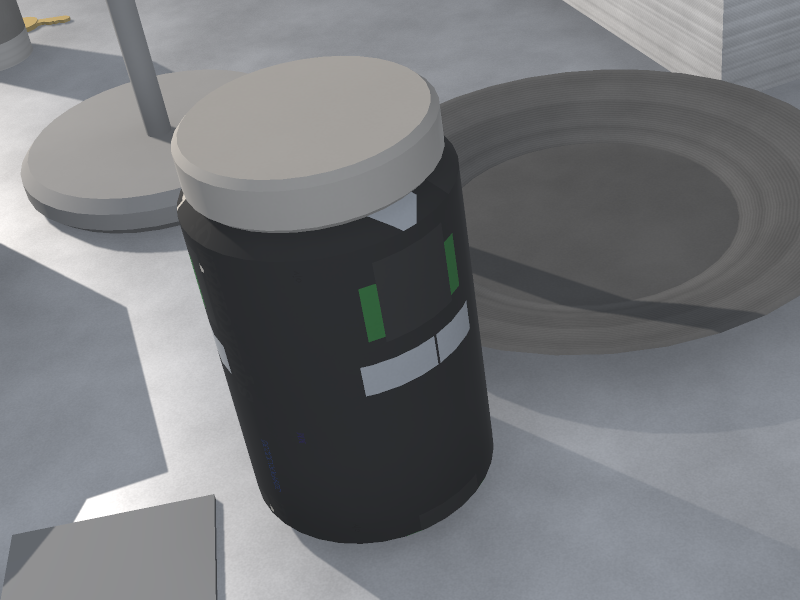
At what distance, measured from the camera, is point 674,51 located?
55.1 cm

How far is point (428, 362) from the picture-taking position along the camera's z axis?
307 mm

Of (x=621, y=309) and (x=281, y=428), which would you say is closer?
(x=281, y=428)

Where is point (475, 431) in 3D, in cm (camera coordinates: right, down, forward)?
(2.2, 3.9, 33.8)

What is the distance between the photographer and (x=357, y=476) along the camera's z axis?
32.1 centimetres

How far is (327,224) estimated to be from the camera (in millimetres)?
275

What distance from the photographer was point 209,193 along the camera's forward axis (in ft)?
0.915

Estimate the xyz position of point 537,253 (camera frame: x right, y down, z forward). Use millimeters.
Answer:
(53, -18, 446)

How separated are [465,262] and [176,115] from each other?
28.6 cm

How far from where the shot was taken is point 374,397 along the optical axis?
0.305 metres

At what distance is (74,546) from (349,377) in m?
0.119

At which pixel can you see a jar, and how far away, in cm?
[339,292], 28.4 cm

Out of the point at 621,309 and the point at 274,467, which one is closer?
the point at 274,467

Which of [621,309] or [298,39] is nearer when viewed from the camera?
[621,309]

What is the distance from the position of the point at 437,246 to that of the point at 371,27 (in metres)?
0.388

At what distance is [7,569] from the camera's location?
354 millimetres

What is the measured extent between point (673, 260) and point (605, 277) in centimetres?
2.7

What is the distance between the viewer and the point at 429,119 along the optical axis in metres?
0.286
